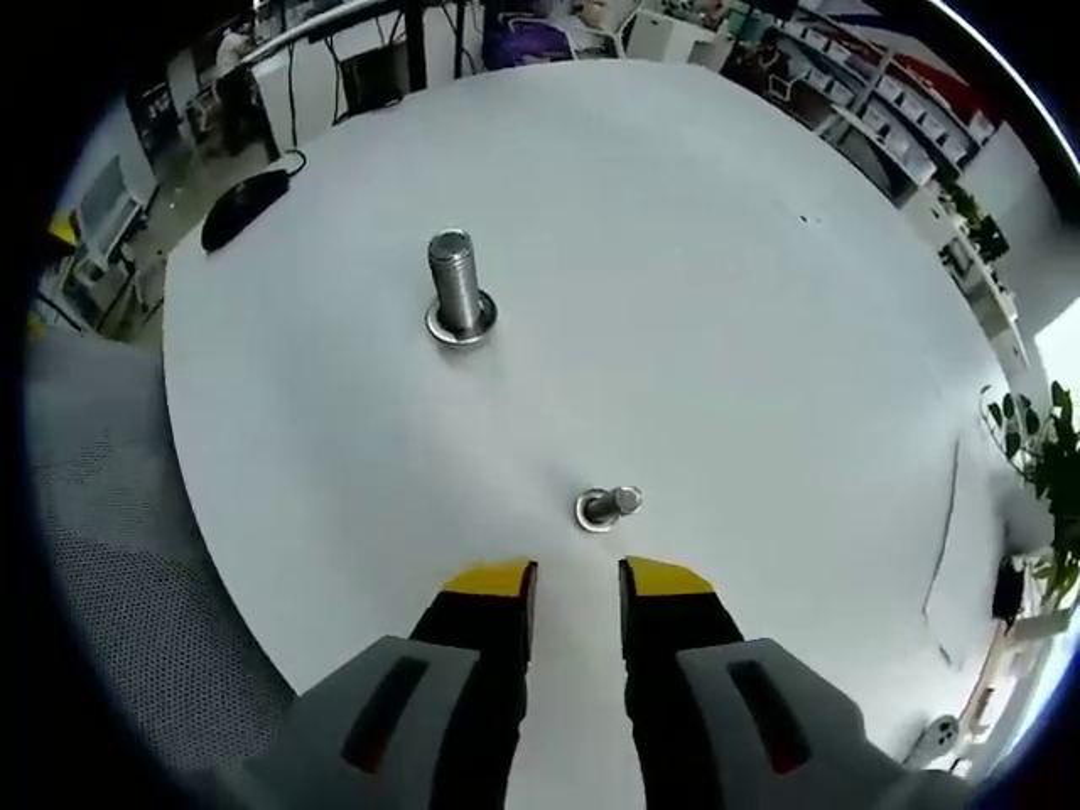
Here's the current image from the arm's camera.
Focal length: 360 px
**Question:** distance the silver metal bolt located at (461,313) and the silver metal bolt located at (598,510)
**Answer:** roughly 0.111 metres

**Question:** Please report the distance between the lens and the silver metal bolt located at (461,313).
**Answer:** Approximately 0.164 metres.

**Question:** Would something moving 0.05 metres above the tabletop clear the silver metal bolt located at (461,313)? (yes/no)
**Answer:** no

